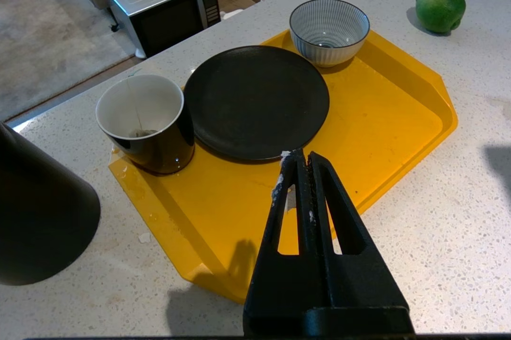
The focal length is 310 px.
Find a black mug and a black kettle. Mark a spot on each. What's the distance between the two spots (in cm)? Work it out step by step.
Black mug: at (142, 122), depth ≈ 37.9 cm
Black kettle: at (21, 202), depth ≈ 26.3 cm
Difference across the image ≈ 10.5 cm
Depth difference = 37.9 − 26.3 = 11.6 cm
Distance = √(difference across the image² + depth difference²) = √(10.5² + 11.6²) = 15.6 cm
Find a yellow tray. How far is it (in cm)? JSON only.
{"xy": [400, 117], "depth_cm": 43.9}
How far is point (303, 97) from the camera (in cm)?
44.1
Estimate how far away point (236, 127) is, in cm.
41.4
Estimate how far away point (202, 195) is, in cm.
37.6
